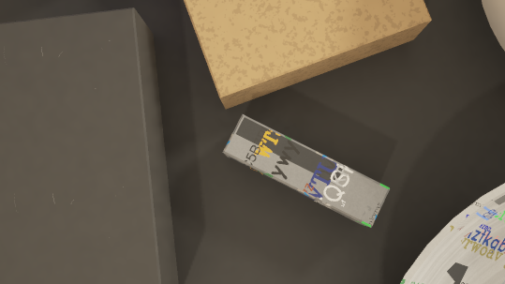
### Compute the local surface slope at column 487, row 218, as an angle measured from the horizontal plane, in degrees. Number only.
54

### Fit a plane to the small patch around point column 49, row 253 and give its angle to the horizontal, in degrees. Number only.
0

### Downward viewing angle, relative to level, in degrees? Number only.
84

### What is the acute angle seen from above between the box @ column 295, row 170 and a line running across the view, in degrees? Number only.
27

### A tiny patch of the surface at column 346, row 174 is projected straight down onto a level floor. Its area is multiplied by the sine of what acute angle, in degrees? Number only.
89

